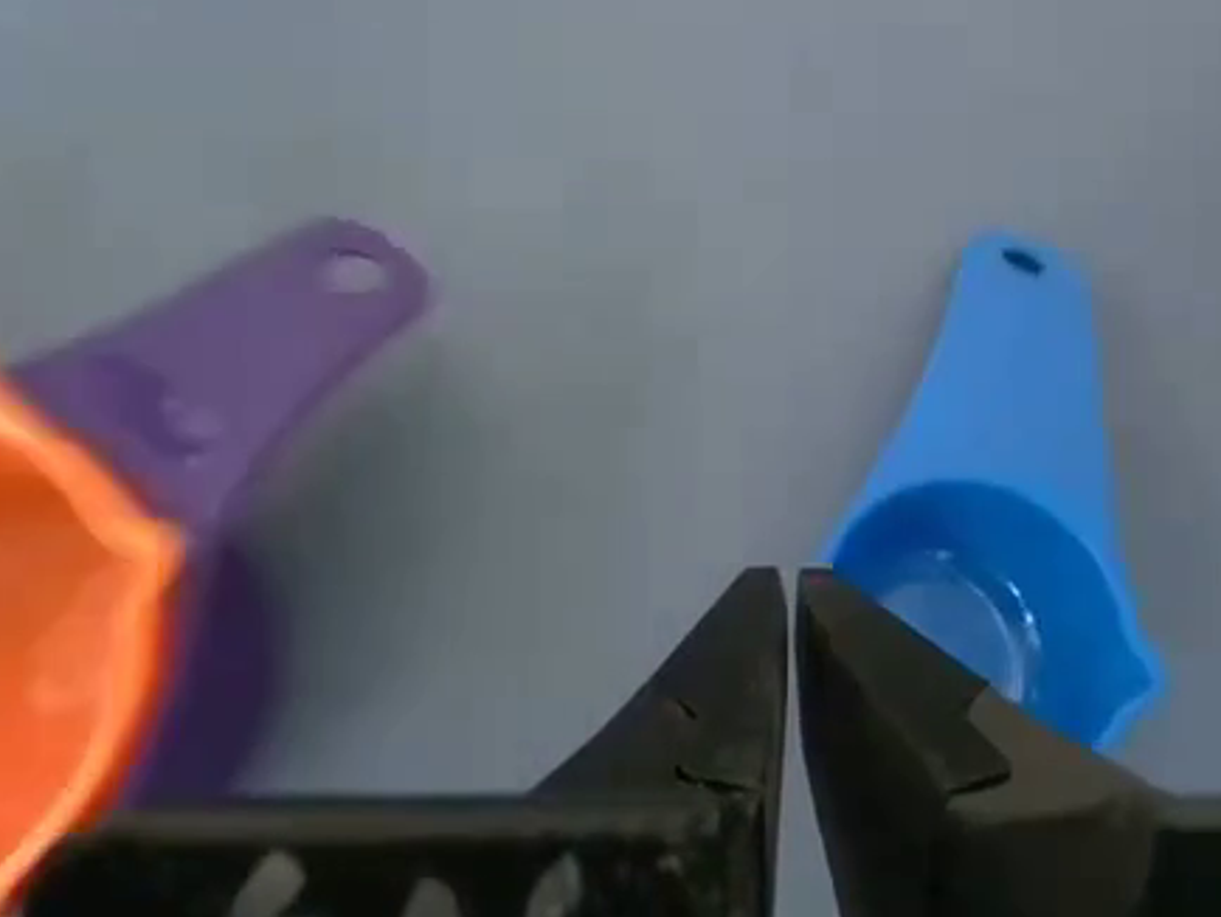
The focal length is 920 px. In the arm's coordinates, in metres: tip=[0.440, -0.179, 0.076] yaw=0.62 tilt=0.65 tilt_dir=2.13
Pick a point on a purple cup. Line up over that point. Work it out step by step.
Purple cup: at (226, 338)
Going straight down, the gripper lands at: (747, 653)
Error right in the picture ≈ -0.105 m
Error up in the picture ≈ 0.061 m
Picture right, in the arm's axes = (cos(yaw), sin(yaw)) = (cos(0.62), sin(0.62)) = (0.814, 0.581)
Picture up, in the arm's axes = (-sin(yaw), cos(yaw)) = (-0.581, 0.814)
Move = error right × picture right + error up × picture up = -0.105 × (0.814, 0.581) + 0.061 × (-0.581, 0.814) = (-0.121, -0.011) m
New position = tip + move = (0.440, -0.179) + (-0.121, -0.011) = (0.319, -0.190) m
Length of the move = √((-0.121)² + (-0.011)²) = 0.121 m
Already lined up (within 0.02 m)? 0.121 ≥ 0.02, so no
